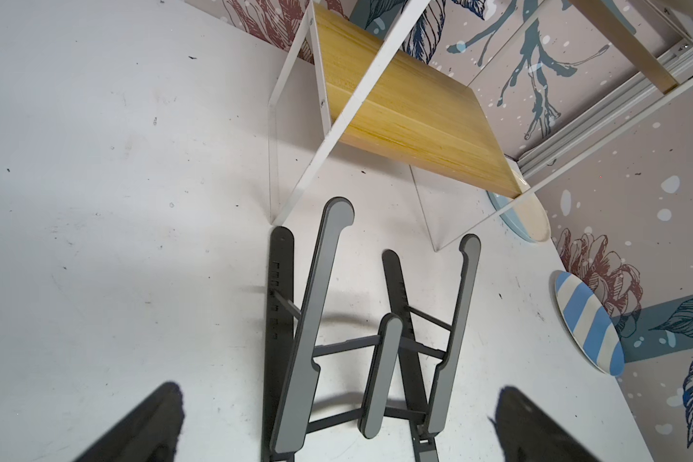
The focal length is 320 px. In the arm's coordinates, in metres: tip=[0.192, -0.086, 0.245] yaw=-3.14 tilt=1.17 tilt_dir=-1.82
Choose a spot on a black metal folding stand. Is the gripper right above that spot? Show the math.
Black metal folding stand: at (292, 370)
Going straight down, the gripper lands at: (192, 444)
Gap right in the image: about 0.053 m
Gap up in the image: about 0.046 m
Image right, in the arm's axes = (cos(yaw), sin(yaw)) = (cos(-3.14), sin(-3.14)) = (-1.000, -0.002)
Image up, in the arm's axes = (-sin(yaw), cos(yaw)) = (0.002, -1.000)
Move = gap right * image right + gap up * image up = 0.053 * (-1.000, -0.002) + 0.046 * (0.002, -1.000) = (-0.053, -0.046) m
Target = tip + move = (0.192, -0.086) + (-0.053, -0.046) = (0.139, -0.132) m
Length of the move = sqrt((-0.053)^2 + (-0.046)^2) = 0.070 m
Lined up (within 0.02 m)? 0.070 >= 0.02, so no
